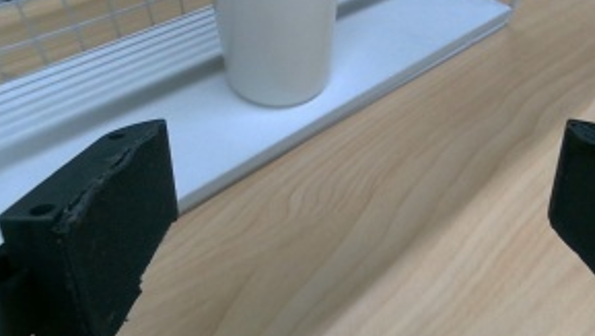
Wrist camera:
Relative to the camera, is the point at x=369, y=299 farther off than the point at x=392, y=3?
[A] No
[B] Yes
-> [A]
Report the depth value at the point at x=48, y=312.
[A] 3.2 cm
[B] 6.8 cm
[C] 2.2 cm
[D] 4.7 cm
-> [B]
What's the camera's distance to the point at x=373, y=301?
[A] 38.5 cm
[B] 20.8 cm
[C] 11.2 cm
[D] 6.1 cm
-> [B]
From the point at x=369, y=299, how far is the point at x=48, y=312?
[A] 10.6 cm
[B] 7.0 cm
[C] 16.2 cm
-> [C]
